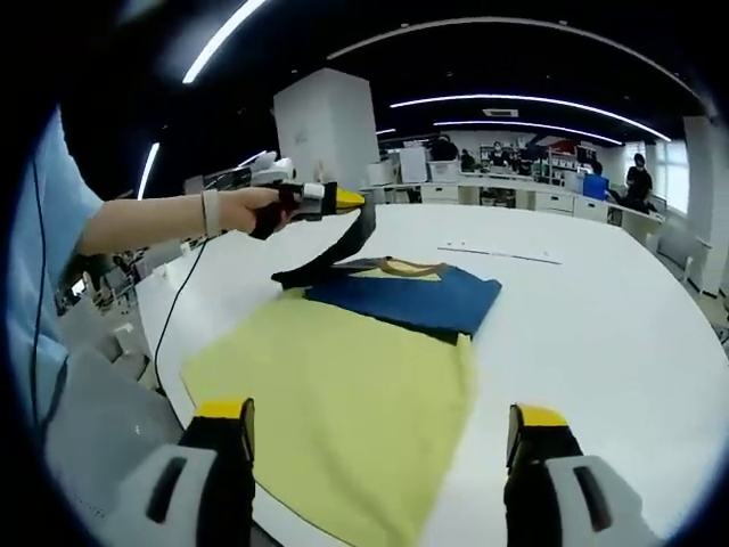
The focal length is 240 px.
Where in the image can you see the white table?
[604, 319]

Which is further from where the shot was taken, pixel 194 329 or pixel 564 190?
pixel 564 190

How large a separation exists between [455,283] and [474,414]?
23.2 cm

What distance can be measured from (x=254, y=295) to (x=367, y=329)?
291 mm

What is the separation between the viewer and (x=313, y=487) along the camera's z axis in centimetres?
13.7

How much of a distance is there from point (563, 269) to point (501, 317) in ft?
0.746

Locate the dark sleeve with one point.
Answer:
(343, 245)

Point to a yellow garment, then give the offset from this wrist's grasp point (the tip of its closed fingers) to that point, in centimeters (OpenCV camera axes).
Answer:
(343, 398), offset (-4.4, 4.7, 8.6)

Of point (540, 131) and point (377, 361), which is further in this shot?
point (540, 131)

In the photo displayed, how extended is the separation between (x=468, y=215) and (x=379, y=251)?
409 millimetres

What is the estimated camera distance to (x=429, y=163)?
2.168 meters

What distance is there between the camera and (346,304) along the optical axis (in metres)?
0.353

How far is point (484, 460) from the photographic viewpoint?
0.135 metres

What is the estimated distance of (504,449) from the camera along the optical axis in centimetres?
13.8

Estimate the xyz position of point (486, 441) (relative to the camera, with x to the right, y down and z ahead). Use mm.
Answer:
(86, 118, 149)

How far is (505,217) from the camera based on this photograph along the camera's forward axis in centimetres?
72.4

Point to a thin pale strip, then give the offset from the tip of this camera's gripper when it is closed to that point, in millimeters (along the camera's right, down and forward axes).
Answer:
(501, 252), offset (260, -142, 346)

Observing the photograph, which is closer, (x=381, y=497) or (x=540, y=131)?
(x=381, y=497)

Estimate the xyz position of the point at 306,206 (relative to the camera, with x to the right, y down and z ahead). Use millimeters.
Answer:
(-103, -125, 325)

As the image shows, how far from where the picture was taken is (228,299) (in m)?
0.463

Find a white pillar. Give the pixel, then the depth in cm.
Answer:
[324, 125], 239.1 cm

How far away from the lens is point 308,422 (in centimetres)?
19.4
